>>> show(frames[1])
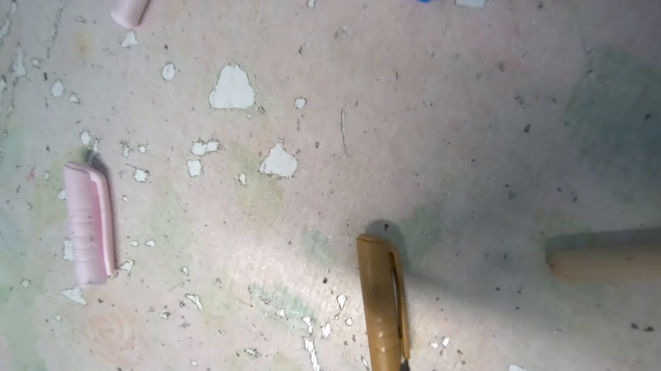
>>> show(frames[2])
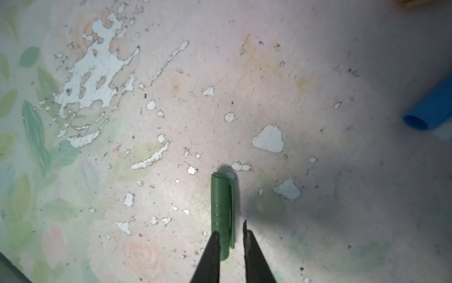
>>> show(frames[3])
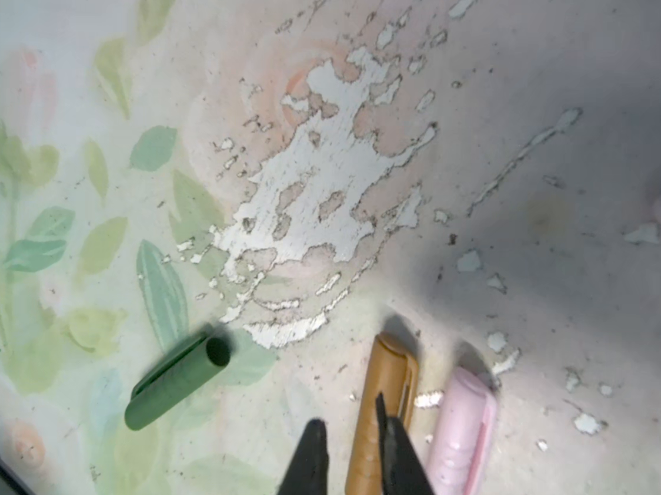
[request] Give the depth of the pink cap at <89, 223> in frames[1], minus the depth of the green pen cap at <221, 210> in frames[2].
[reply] 3.9 cm
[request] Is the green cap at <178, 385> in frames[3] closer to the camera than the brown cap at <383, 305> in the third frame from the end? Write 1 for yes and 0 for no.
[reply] 0
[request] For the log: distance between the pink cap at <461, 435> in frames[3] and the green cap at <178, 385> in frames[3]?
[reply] 10.9 cm
